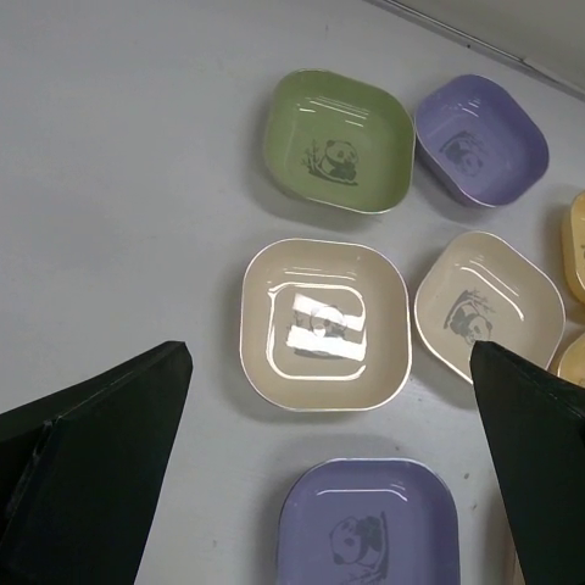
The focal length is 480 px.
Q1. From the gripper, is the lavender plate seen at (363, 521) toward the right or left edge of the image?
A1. right

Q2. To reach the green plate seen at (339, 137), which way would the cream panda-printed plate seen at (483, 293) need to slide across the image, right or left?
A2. left

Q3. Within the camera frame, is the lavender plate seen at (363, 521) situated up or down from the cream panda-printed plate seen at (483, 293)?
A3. down

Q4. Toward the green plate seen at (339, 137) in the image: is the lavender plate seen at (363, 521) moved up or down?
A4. up

